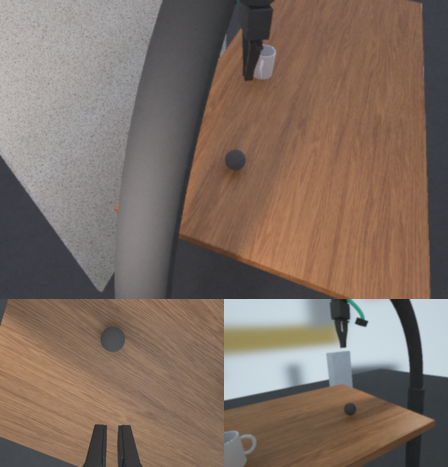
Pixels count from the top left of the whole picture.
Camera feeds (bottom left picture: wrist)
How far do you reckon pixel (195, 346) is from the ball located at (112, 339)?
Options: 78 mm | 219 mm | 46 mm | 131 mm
219 mm
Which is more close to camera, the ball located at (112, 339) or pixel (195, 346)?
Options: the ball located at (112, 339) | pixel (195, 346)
the ball located at (112, 339)
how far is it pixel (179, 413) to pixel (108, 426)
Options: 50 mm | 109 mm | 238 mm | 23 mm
238 mm
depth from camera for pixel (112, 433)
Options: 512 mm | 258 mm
512 mm
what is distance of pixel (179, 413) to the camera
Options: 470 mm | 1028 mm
470 mm
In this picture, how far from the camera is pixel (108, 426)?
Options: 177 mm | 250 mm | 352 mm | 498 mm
498 mm
